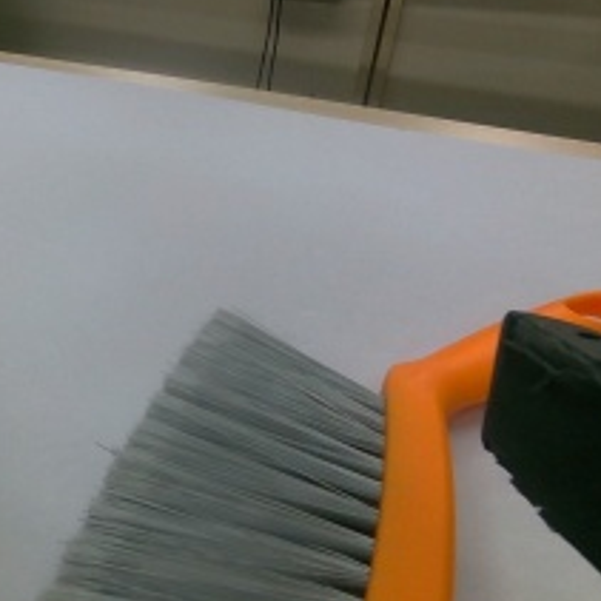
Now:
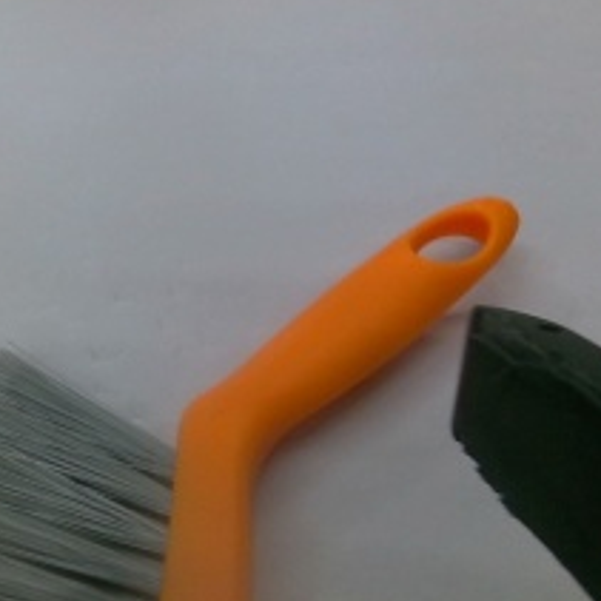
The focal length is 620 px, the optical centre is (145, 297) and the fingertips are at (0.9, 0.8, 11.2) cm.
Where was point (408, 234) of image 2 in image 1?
[564, 300]
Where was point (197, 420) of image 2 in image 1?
[399, 376]
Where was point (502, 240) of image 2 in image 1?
out of view
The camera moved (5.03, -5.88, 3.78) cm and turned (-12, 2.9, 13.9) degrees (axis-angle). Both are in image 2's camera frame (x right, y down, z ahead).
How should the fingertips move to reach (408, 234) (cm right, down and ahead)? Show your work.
In image 1: (564, 300)
Lens distortion: small
Corrected for the turn = (564, 300) rotated by (12, -2.9, -13.9) degrees = (507, 73)
Disparity in y = 73 - 234 = -161 px
Pixels from centre = 73 - 297 = -224 px
Depth = (focal length · move down - pixels from centre · move ahead) / disparity = (620 · (-5.88) - (-224) · 3.78) / (-161) = (-3645.6 - (-846.72)) / (-161) = -2798.88 / (-161) = 17.4 cm
Right of the camera = (x - centre x) · depth / focal length = (408 - 145) · 17.4 / 620 = 7.4 cm
Down from the camera = (y - centre y) · depth / focal length = (234 - 297) · 17.4 / 620 = -1.8 cm
Offset = (right, down, depth) - fingertips = (7.4, -1.8, 17.4) - (0.9, 0.8, 11.2) = (6.5, -2.6, 6.2) cm
Is that point where the fingertips would close? no
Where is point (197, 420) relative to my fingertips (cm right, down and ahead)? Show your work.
In image 1: (399, 376)
Lens distortion: small
Corrected for the turn = (399, 376) rotated by (12, -2.9, -13.9) degrees = (360, 188)
Disparity in y = 188 - 420 = -232 px
Pixels from centre = 188 - 297 = -109 px
Depth = (focal length · move down - pixels from centre · move ahead) / disparity = (620 · (-5.88) - (-109) · 3.78) / (-232) = (-3645.6 - (-412.02)) / (-232) = -3233.58 / (-232) = 13.9 cm
Right of the camera = (x - centre x) · depth / focal length = (197 - 145) · 13.9 / 620 = 1.2 cm
Down from the camera = (y - centre y) · depth / focal length = (420 - 297) · 13.9 / 620 = 2.8 cm
Offset = (right, down, depth) - fingertips = (1.2, 2.8, 13.9) - (0.9, 0.8, 11.2) = (0.3, 2.0, 2.7) cm
Is that point where the fingertips would close? no
